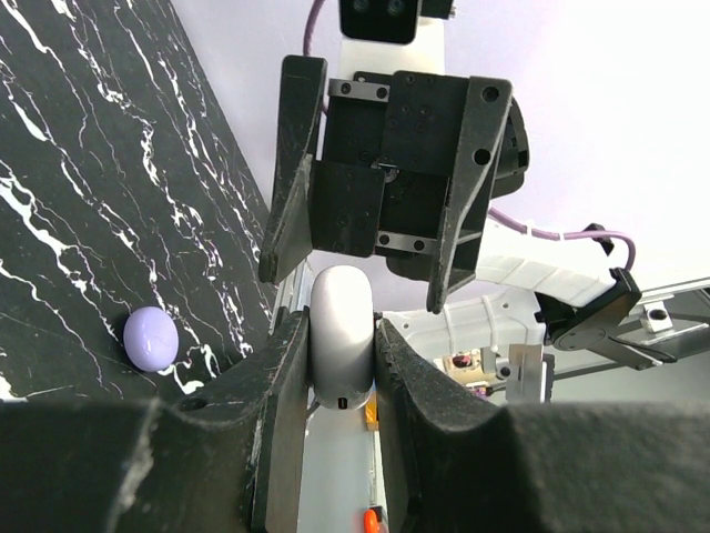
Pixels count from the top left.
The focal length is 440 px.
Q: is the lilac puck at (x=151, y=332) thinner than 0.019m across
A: No.
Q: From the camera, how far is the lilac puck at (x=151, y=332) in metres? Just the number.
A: 0.320
